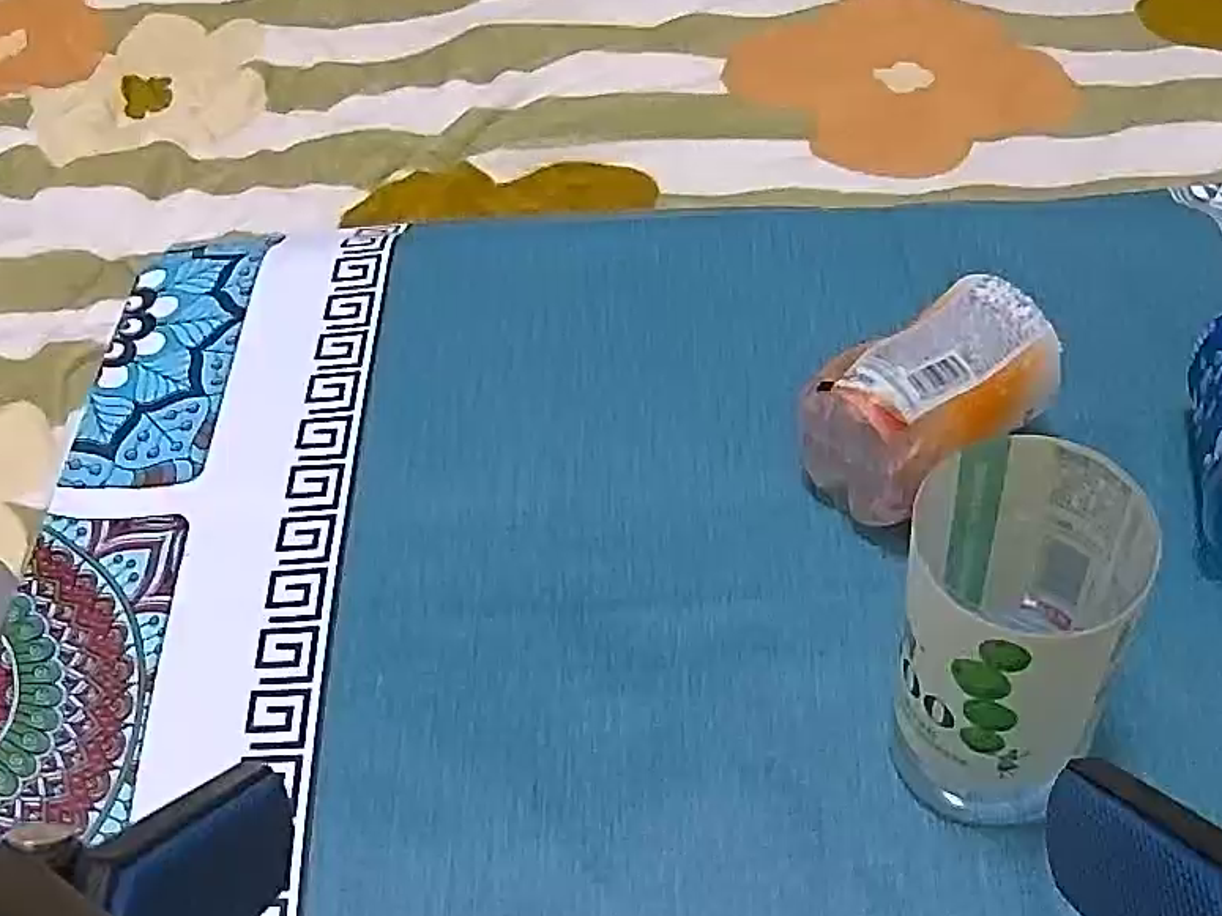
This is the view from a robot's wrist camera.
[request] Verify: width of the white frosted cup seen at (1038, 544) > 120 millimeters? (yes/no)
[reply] No
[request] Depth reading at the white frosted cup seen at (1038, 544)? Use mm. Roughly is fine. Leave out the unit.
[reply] 311
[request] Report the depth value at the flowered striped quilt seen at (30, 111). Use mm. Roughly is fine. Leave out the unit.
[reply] 998
